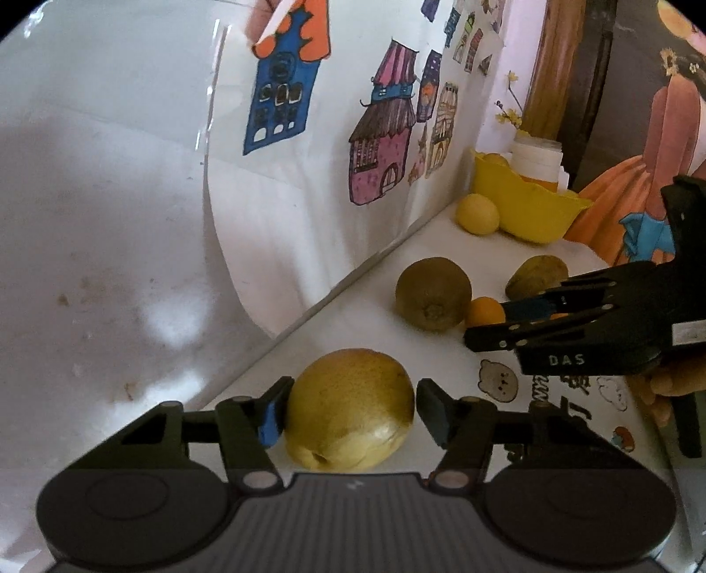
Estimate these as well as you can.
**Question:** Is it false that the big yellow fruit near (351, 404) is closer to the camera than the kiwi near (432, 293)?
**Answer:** no

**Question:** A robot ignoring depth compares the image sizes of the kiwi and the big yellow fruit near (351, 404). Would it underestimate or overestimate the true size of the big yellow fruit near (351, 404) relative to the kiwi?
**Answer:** overestimate

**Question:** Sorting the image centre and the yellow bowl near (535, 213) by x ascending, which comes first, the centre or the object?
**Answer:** the centre

